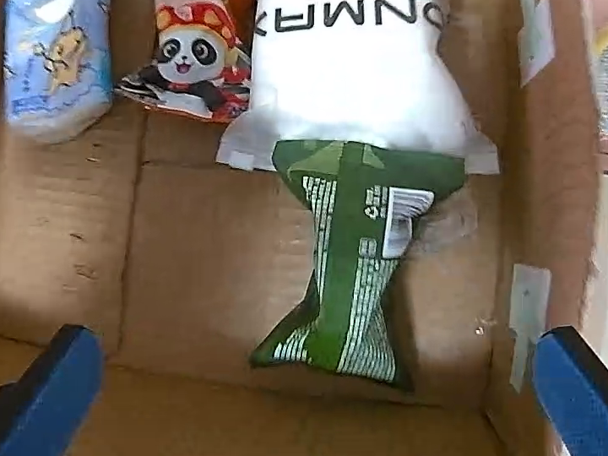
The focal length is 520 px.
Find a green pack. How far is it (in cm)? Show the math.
Pixel: (350, 267)
Edge pixels: (337, 374), (373, 145)
Size in the image = √((373 - 337)² + (374 - 145)²) = 232 px
Physical size ≈ 10.2 cm
Distance from the camera = focal length · physical size / size in the image = 520 · 10.2 / 232 = 22.9 cm
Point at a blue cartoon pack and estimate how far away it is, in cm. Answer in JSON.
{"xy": [59, 51], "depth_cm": 26.8}
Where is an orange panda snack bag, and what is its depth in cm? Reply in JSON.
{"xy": [198, 47], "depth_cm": 25.3}
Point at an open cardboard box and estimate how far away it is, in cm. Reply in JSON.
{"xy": [553, 132], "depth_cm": 19.4}
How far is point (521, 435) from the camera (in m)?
0.186
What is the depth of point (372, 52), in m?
0.217
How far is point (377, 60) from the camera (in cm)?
21.7
